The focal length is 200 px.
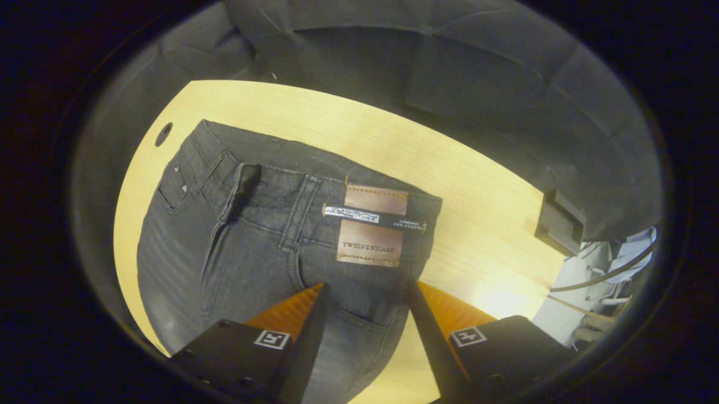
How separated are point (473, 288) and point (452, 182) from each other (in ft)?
0.34

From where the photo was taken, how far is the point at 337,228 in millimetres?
133

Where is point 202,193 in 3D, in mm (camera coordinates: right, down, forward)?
(-159, -11, 152)

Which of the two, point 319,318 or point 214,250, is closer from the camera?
point 319,318

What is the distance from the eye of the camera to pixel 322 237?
0.434 ft

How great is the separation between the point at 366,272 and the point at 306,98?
0.666 feet

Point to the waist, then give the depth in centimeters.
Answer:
(319, 183), 14.3 centimeters

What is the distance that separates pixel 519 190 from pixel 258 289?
24.8cm

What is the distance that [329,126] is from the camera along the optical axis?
0.17 metres

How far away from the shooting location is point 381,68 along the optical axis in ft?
1.41

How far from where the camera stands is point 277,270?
12.7 centimetres

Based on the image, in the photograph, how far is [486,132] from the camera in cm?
55.0

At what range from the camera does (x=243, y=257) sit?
131 mm

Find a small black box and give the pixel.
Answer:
(558, 222)

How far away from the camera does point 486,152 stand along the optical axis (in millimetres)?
641

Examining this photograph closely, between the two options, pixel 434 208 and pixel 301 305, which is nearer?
pixel 301 305

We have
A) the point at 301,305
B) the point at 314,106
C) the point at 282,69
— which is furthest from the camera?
the point at 282,69

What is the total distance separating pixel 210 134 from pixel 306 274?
21.7 centimetres

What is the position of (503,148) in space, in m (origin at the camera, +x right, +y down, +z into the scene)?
(0.540, -0.235, 0.573)
